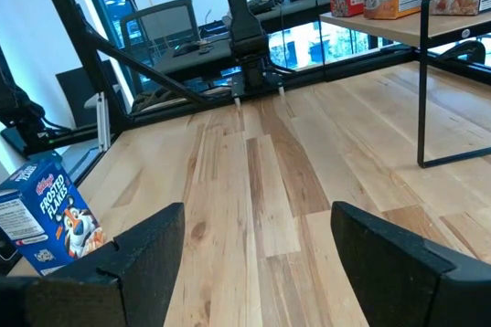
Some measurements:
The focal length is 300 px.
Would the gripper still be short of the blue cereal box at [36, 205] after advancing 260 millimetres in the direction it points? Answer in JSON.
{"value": false}
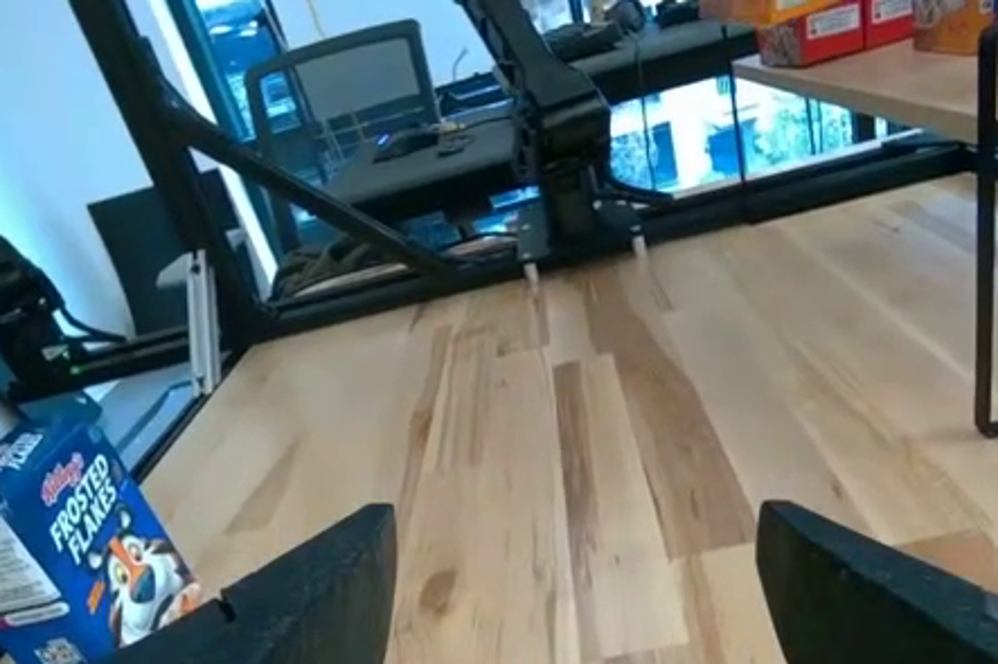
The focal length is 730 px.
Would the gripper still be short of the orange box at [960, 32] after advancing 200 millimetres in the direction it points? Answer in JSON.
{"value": true}
